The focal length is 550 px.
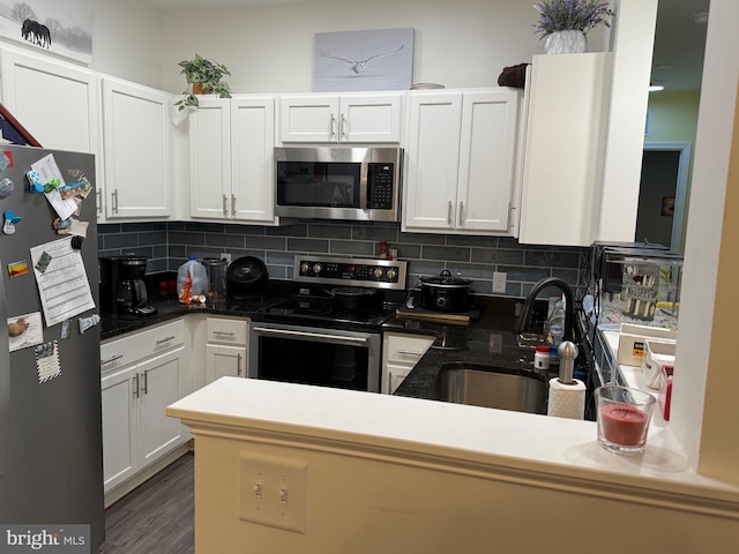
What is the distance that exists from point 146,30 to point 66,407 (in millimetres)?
2530

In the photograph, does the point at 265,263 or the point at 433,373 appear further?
the point at 265,263

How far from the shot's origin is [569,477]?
2.46 feet

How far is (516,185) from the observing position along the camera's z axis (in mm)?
2838

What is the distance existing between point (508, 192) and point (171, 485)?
2.36 metres

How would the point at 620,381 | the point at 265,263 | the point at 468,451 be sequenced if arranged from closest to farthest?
the point at 468,451 → the point at 620,381 → the point at 265,263

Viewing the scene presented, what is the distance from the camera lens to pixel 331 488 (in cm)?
86

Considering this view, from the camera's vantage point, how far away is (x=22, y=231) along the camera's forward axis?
1.83 meters

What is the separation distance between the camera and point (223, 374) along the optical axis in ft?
10.4

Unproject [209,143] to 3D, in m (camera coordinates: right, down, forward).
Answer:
(-0.96, -0.80, 3.28)

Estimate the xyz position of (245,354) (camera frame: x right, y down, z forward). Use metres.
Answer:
(-0.71, 0.44, 3.11)

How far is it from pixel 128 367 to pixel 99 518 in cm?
68

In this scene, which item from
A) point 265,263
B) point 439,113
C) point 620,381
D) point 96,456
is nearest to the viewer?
point 620,381

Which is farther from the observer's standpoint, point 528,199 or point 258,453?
point 528,199

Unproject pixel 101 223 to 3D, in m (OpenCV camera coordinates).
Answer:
(-1.43, -0.29, 2.92)

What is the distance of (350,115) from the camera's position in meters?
3.03

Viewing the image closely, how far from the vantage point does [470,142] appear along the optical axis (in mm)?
2875

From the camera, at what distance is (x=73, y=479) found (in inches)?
84.8

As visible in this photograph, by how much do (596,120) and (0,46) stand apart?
2574 mm

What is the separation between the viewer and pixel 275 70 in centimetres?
346

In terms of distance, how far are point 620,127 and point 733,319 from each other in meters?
1.99

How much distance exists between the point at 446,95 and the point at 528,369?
1550 mm

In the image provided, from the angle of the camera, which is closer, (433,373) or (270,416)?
(270,416)
